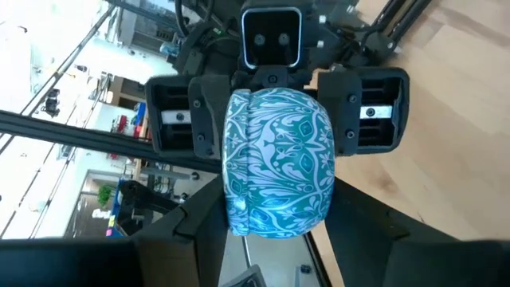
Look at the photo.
For a 89 mm opening, is the blue patterned jar at (279, 148) narrow enough? Answer yes or no.
yes

From the image, estimate how long the blue patterned jar at (279, 148) really is.
Looks like 55 mm.

Camera-to-blue patterned jar at (279, 148) range?
Roughly 84 mm.

